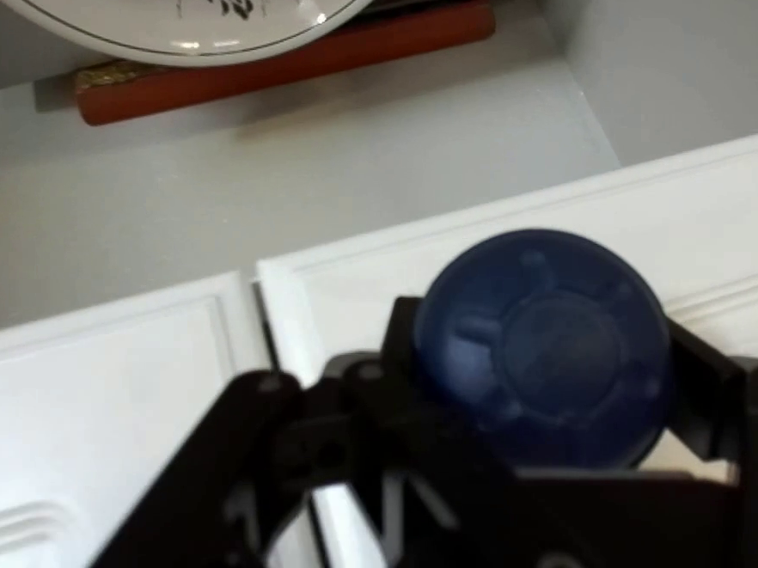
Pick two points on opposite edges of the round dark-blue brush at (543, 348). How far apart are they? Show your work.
True size ≈ 5.4 cm
Edge pixels: (413, 340), (671, 356)
Size in pixels = sqrt((671 - 413)^2 + (356 - 340)^2) = 258 px
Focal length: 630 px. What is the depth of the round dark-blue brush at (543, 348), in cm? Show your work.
Depth = focal length * true size / size in pixels = 630 * 5.4 / 258 = 13.2 cm
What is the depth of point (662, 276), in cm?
22.8
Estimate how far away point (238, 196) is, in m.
0.621
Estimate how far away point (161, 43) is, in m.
0.514
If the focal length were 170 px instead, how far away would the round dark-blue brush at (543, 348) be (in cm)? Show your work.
Depth = focal length * true size / size in pixels = 170 * 5.4 / 258 = 3.6 cm
